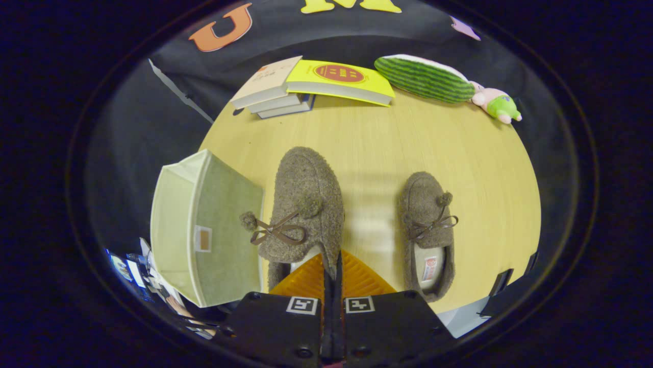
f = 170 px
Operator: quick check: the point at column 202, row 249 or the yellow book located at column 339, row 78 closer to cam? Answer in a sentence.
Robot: Measured from the camera, the closer of the point at column 202, row 249 and the yellow book located at column 339, row 78 is the point at column 202, row 249.
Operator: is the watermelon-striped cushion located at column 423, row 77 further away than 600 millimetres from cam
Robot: No.
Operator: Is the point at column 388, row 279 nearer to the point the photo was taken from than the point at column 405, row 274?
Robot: No.
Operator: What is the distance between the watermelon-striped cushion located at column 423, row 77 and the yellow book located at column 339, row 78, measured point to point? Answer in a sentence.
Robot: Taking depth into account, the watermelon-striped cushion located at column 423, row 77 and the yellow book located at column 339, row 78 are 219 millimetres apart.
